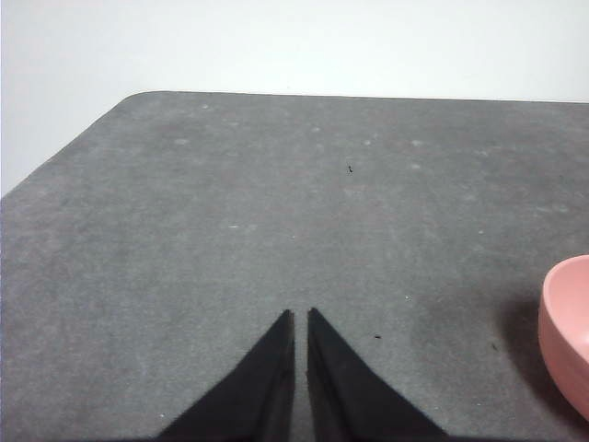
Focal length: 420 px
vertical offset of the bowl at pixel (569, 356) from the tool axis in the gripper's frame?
down: 0.062 m

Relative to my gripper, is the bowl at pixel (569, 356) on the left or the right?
right

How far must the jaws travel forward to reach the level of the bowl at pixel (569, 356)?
roughly 0.063 m

